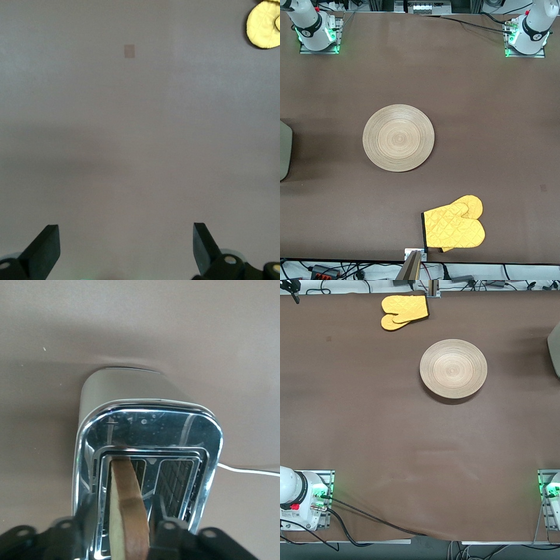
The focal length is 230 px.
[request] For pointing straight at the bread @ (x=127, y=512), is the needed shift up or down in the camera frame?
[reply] In this camera frame, the fingers aim at the bread @ (x=127, y=512) once they move down.
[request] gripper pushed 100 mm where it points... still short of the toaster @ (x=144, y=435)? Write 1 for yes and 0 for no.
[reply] 0
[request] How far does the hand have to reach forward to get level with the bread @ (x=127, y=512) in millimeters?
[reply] To be level with the bread @ (x=127, y=512), the gripper must still advance 13 mm.
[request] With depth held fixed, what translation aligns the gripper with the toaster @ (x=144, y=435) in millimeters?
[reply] You point straight at the toaster @ (x=144, y=435) after moving 16 mm to the right and 43 mm up.
